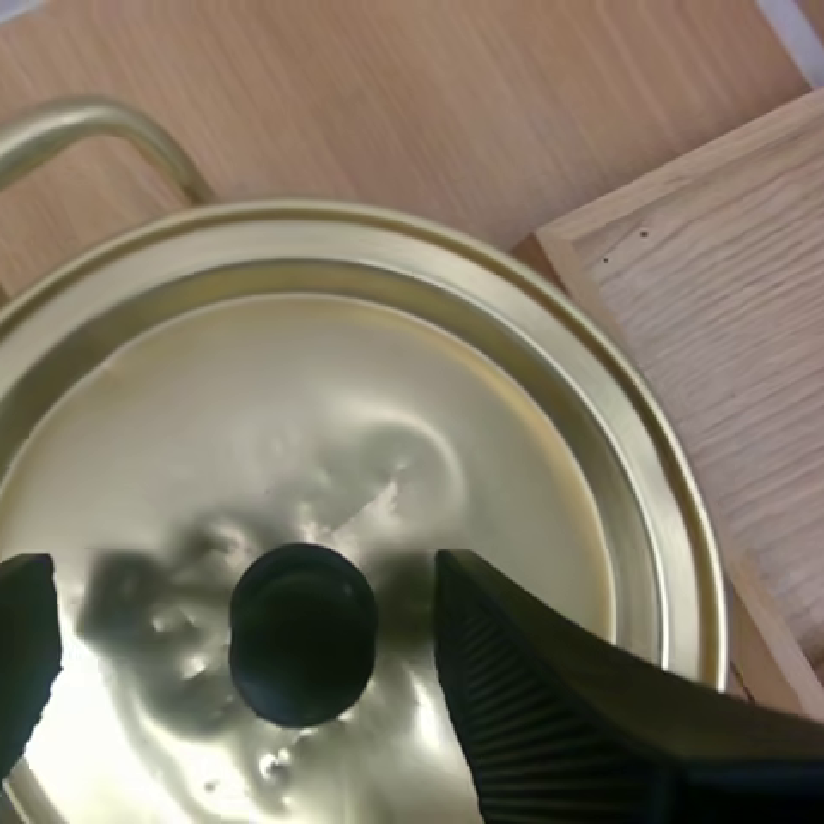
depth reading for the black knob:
105 mm
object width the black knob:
23 mm
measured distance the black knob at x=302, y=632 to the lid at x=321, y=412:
48 mm
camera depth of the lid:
138 mm
